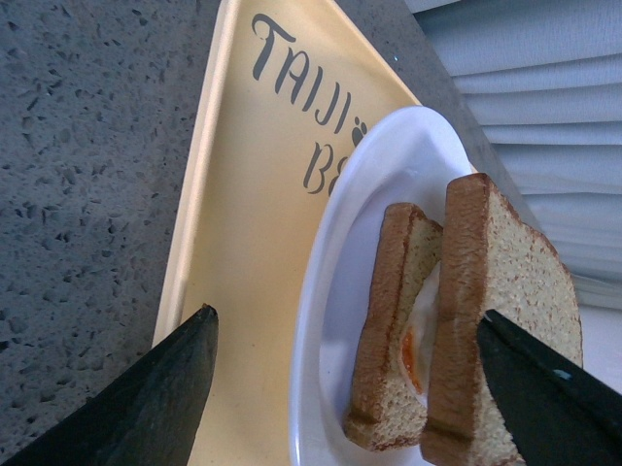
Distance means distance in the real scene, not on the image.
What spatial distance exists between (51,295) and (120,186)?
0.108ft

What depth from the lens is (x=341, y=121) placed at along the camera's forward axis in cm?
17.8

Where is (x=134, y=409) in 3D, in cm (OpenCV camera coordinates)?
(-3.0, 2.9, 6.6)

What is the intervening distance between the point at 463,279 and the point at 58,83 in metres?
0.147

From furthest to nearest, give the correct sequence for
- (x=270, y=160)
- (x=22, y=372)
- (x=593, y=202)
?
(x=593, y=202) > (x=270, y=160) > (x=22, y=372)

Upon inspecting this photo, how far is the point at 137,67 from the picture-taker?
11.1cm

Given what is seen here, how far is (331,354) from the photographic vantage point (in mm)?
170

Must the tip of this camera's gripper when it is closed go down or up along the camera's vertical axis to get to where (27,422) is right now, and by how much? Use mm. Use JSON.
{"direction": "down", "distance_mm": 22}

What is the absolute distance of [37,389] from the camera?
0.091m

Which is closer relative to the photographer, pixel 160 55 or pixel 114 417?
pixel 114 417

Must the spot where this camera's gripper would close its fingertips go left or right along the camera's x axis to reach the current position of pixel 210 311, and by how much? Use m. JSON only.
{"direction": "left", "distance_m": 0.035}

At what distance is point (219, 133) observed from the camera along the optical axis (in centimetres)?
12.6

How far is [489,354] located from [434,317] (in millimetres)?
81

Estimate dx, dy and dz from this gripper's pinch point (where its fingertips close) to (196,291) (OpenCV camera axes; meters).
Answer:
(-0.044, -0.005, 0.018)

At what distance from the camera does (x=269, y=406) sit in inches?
5.73

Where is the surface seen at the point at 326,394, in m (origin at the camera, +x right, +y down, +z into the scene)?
(0.007, 0.067, 0.165)

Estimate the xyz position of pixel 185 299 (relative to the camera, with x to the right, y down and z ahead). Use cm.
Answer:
(-3.5, 1.7, 10.7)

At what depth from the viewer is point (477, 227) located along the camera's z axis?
0.156 m

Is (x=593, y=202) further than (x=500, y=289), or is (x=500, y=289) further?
(x=593, y=202)

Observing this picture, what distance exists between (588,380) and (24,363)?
0.121 m

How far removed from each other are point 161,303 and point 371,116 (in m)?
0.142

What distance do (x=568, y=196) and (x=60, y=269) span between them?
598 mm

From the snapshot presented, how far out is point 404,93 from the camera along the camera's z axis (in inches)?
8.79

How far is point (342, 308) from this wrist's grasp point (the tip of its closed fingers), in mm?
76

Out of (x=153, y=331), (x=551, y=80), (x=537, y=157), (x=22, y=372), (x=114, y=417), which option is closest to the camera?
(x=114, y=417)

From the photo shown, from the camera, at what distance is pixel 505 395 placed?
0.294 ft
